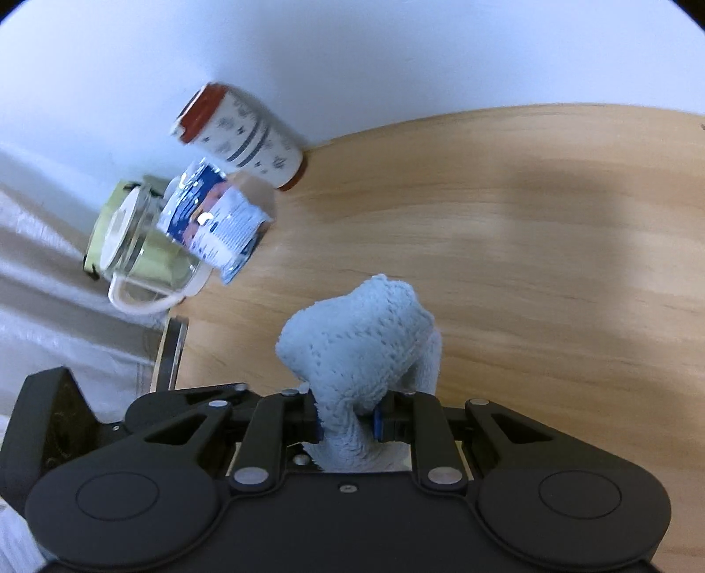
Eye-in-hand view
Operator: How far away from the viewer does the spot at (352,187) sit? (in meters) Answer in JSON.
Robot: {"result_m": 0.349}
Operator: How far does the spot at (264,505) lie from the point of view of this shot? (in meters) Answer in JSON.
Robot: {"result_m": 0.050}
Operator: Ranking the spot at (493,381) and the spot at (300,80) by distance from the camera, which comes out farther? Answer in JSON.
Robot: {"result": "spot at (300,80)"}
Operator: Of the spot at (407,338) and the spot at (398,185), which one is farther from the camera? Answer in JSON.
Robot: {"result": "spot at (398,185)"}
Operator: How far into the scene is the spot at (199,466), counting from the camera? (in meters) Answer in JSON.
Robot: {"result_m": 0.060}
Operator: Please give distance of the spot at (398,185) from the spot at (407,338). (in meters) Answer in JSON.
Robot: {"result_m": 0.238}
